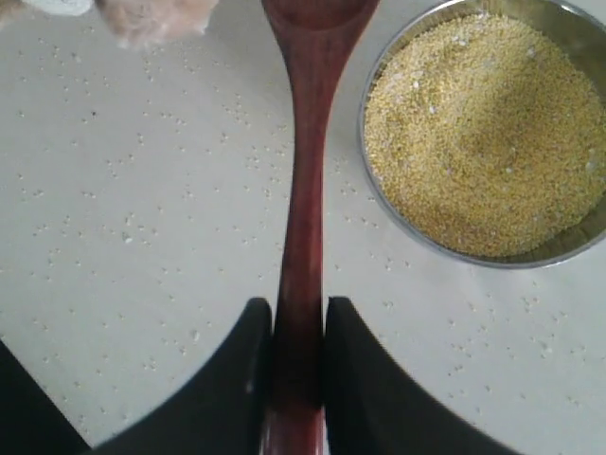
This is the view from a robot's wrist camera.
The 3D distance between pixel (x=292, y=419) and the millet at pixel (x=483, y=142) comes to 20.6 centimetres.
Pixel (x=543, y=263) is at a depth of 21.4 centimetres.
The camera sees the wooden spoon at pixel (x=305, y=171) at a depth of 11.3 centimetres.
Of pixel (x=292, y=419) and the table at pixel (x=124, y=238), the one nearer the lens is pixel (x=292, y=419).
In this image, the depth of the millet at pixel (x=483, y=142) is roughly 25.6 centimetres.
